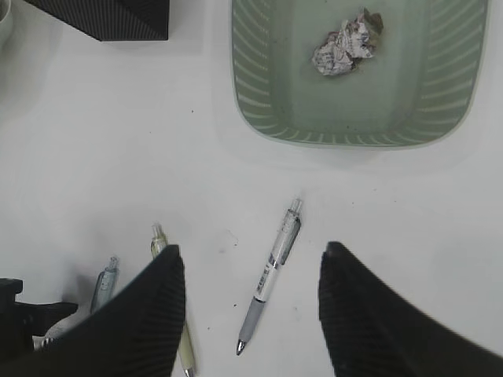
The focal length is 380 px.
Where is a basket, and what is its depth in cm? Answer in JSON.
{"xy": [354, 133], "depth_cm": 32.3}
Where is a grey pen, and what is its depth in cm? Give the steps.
Location: (271, 271)
Opposite edges: (241, 353), (300, 199)
Apparent size = sqrt((300 - 241)^2 + (353 - 199)^2) = 165 px
Real size ≈ 15.0 cm
Distance from the camera = focal length * real size / apparent size = 380 * 15.0 / 165 = 34.5 cm
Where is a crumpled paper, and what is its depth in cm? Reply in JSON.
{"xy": [346, 49], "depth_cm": 30.8}
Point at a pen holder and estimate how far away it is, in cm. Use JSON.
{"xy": [111, 16], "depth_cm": 29.5}
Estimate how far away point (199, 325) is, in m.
0.36
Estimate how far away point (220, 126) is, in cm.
35.2
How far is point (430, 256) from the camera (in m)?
0.32
